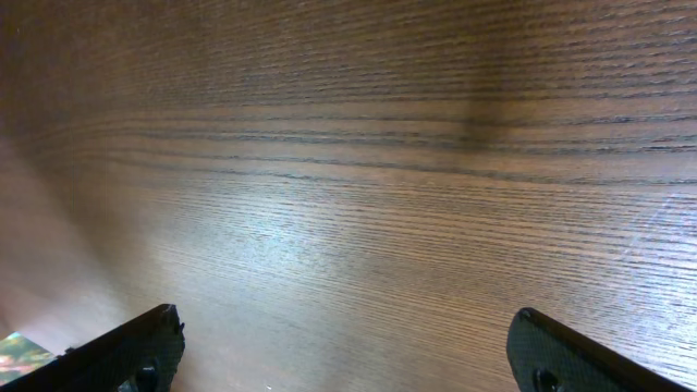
Input: Is pixel <503, 340> nearer than 9.3 centimetres to the camera or not? Reply YES or NO.
Output: NO.
Input: Where along the depth axis is pixel <570, 141>, counting from the camera? Round it.
Output: 12 centimetres.
Input: I'm trying to figure out if pixel <513, 88> or pixel <133, 303> is closer to the camera. Which?
Output: Pixel <513, 88> is in front.
